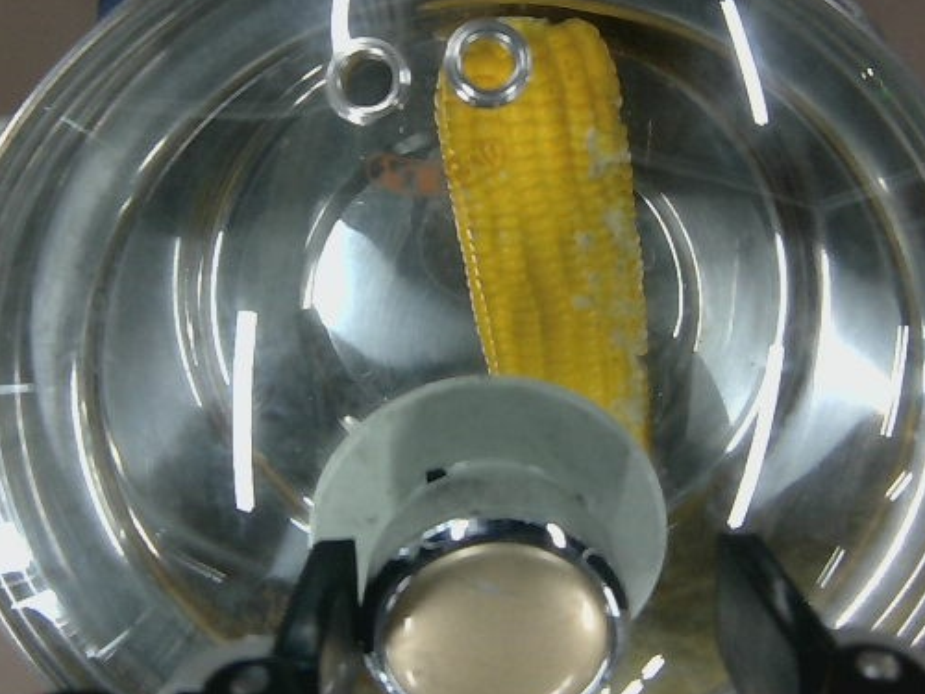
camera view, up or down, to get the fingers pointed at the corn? Up.
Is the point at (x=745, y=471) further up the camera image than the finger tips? Yep.
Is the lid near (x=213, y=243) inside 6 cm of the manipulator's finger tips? Nope.
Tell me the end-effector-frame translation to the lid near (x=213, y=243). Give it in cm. 8.1 cm to the left, 5.6 cm up, 7.6 cm forward.
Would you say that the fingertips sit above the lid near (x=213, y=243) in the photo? Nope.
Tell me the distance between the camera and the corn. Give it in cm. 21.8 cm.
